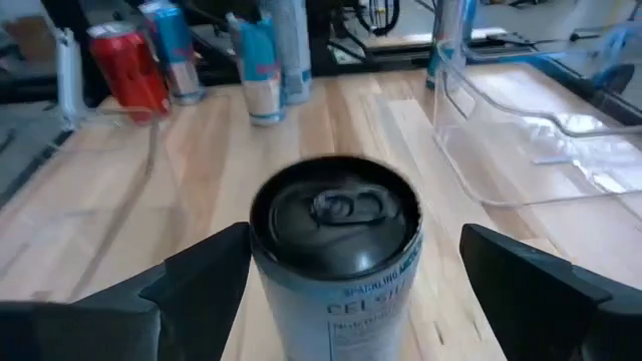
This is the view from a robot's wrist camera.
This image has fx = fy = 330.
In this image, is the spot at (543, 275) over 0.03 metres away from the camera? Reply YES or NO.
YES
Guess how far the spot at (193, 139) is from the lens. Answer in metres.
0.430
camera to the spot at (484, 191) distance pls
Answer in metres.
0.330
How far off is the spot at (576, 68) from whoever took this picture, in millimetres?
487
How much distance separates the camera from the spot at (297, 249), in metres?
0.095
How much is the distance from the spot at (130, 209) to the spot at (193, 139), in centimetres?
12.8
